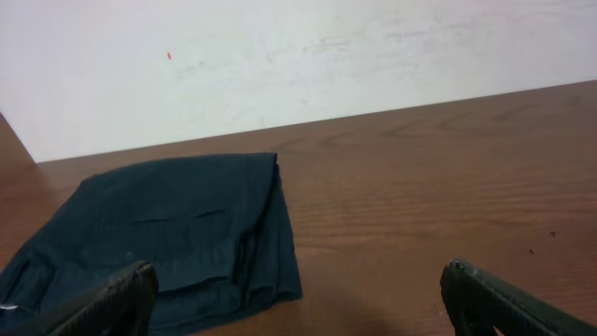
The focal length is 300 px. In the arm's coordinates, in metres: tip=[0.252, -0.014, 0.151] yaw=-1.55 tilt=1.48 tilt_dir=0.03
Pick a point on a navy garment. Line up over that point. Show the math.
Navy garment: at (187, 214)
Where the gripper would land: below the picture
Gap right in the picture ≈ -0.132 m
Gap up in the picture ≈ 0.184 m
Picture right, in the arm's axes = (cos(yaw), sin(yaw)) = (cos(-1.55), sin(-1.55)) = (0.021, -1.000)
Picture up, in the arm's axes = (-sin(yaw), cos(yaw)) = (1.000, 0.021)
Move = gap right × picture right + gap up × picture up = -0.132 × (0.021, -1.000) + 0.184 × (1.000, 0.021) = (0.181, 0.136) m
Goal = tip + move = (0.252, -0.014) + (0.181, 0.136) = (0.433, 0.122) m
Distance to move = √(0.181² + 0.136²) = 0.226 m
Lined up already (within 0.02 m)? 0.226 ≥ 0.02, so no
